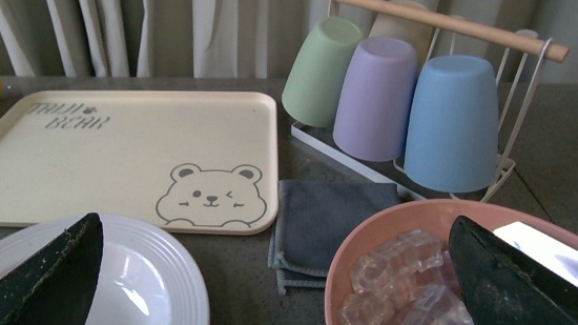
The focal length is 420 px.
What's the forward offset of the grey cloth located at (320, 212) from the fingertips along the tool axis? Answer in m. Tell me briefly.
0.237 m along the approach axis.
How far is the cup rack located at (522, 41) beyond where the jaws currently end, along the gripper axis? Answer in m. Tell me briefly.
The cup rack located at (522, 41): 0.272 m.
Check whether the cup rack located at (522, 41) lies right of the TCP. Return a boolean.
true
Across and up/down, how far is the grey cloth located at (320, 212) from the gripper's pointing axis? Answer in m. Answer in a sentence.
It's 0.067 m to the right and 0.200 m down in the gripper's frame.
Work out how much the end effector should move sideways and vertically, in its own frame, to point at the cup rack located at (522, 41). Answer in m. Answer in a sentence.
To line the gripper up with the cup rack located at (522, 41) in its own frame, it should move 0.232 m to the right and 0.040 m down.
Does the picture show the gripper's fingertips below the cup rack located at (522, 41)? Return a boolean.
True.
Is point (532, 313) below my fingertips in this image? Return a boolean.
True.
